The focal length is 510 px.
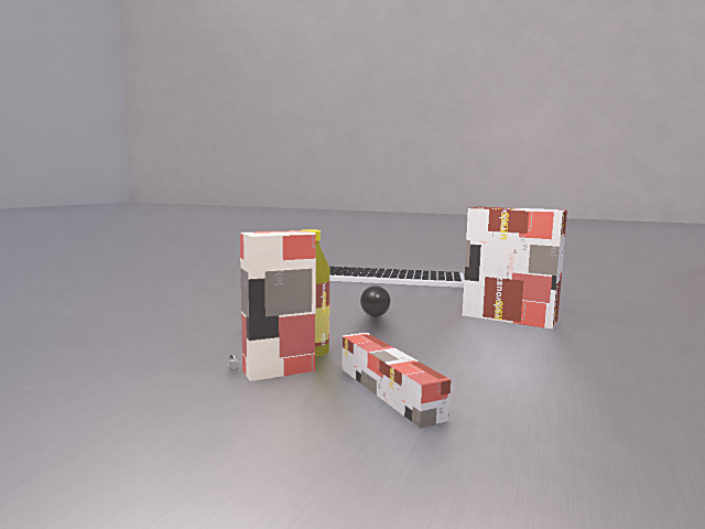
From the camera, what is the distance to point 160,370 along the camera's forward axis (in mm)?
664

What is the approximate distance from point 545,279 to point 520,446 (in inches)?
17.70

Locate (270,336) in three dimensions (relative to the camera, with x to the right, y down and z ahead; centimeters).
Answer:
(-10.3, 9.0, 63.9)

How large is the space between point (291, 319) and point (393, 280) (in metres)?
0.616

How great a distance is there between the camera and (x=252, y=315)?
2.048 feet

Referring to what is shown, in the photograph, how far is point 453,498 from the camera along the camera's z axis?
0.415m

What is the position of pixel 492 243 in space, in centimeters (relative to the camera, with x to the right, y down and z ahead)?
(24.8, -3.8, 92.3)

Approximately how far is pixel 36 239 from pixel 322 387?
5.962 feet

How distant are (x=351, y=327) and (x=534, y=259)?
0.334 meters

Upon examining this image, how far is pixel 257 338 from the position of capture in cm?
63.1

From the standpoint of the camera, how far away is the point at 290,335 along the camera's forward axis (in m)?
0.650

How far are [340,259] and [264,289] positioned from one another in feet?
3.226

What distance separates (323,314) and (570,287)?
767 mm

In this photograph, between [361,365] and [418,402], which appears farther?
[361,365]

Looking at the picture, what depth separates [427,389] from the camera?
0.526 metres

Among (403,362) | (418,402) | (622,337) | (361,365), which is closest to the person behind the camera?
(418,402)

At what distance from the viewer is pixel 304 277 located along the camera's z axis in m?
0.647

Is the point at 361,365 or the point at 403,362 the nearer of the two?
the point at 403,362

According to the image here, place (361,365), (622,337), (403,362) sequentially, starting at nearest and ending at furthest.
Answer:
(403,362)
(361,365)
(622,337)

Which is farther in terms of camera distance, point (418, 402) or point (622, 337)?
point (622, 337)

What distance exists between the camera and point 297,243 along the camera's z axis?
25.02 inches

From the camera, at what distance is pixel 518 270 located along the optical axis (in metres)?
0.909

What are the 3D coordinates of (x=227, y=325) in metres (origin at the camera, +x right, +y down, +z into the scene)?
(-0.215, 0.105, 0.873)
